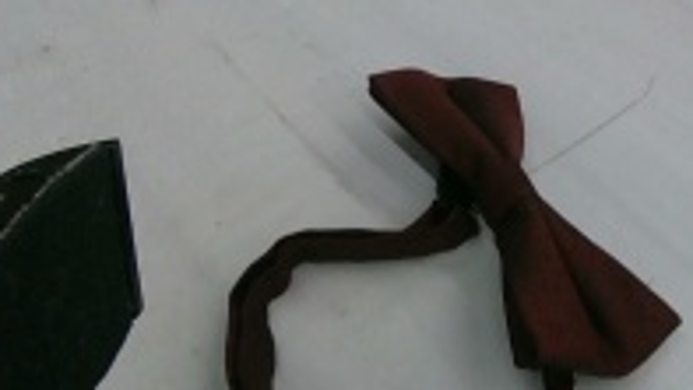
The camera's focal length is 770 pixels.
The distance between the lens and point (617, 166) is 10.4 in.
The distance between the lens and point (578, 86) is 11.5 in.
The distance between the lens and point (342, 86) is 11.3 in.
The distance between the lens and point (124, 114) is 10.8 in.
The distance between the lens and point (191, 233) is 9.5 in.
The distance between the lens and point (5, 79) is 11.2 in.
